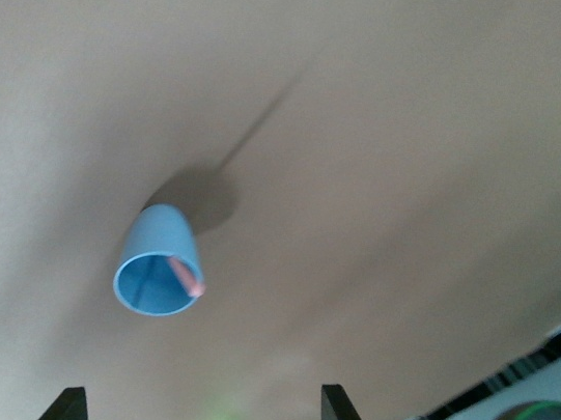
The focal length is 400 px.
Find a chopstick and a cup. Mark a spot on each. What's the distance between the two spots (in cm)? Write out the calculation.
Chopstick: at (189, 279), depth ≈ 38.4 cm
Cup: at (158, 270), depth ≈ 43.5 cm
Difference across the image ≈ 3.9 cm
Depth difference = 43.5 − 38.4 = 5.1 cm
Total distance = √(difference across the image² + depth difference²) = √(3.9² + 5.1²) = 6.4 cm
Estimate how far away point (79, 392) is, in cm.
14.1
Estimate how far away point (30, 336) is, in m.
0.516
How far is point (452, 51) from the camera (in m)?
0.374
